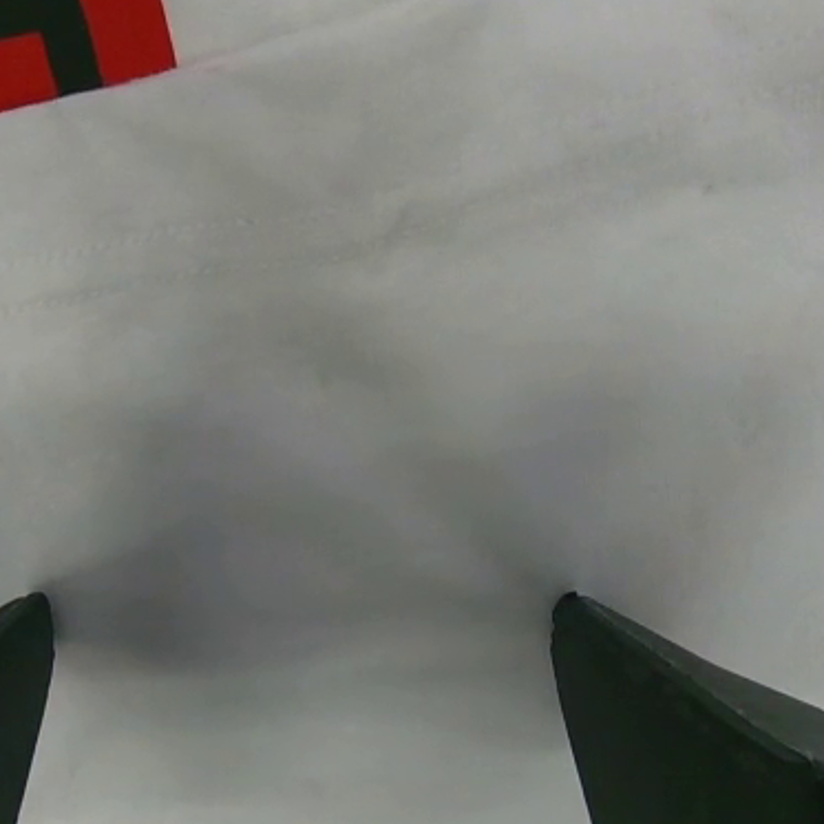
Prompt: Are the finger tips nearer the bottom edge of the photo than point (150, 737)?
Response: No.

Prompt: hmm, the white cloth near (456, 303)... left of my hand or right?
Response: Easy: right.

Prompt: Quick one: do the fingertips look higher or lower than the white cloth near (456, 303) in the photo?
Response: The fingertips are lower in the photo.

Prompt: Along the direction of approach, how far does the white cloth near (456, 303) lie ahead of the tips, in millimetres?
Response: About 25 millimetres, forward only.

